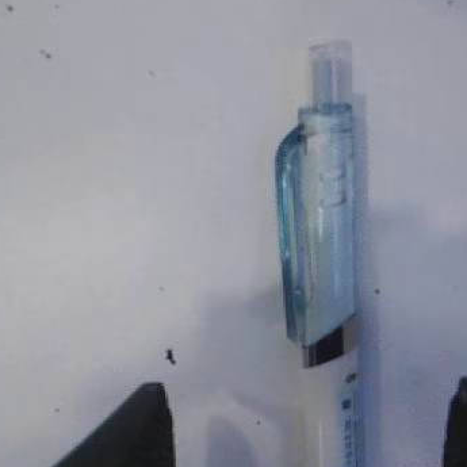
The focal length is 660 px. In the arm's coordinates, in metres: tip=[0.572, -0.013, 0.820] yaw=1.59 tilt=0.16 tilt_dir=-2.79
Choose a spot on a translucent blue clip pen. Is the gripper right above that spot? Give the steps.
Translucent blue clip pen: at (316, 156)
Where the gripper would land: (308, 359)
Error right in the image ≈ 0.001 m
Error up in the image ≈ 0.041 m
Image right, in the arm's axes = (cos(yaw), sin(yaw)) = (cos(1.59), sin(1.59)) = (-0.019, 1.000)
Image up, in the arm's axes = (-sin(yaw), cos(yaw)) = (-1.000, -0.019)
Move = error right × image right + error up × image up = 0.001 × (-0.019, 1.000) + 0.041 × (-1.000, -0.019) = (-0.041, 0.000) m
New position = tip + move = (0.572, -0.013) + (-0.041, 0.000) = (0.531, -0.013) m
Length of the move = √((-0.041)² + 0.000²) = 0.041 m
Lined up (within 0.02 m)? 0.041 ≥ 0.02, so no
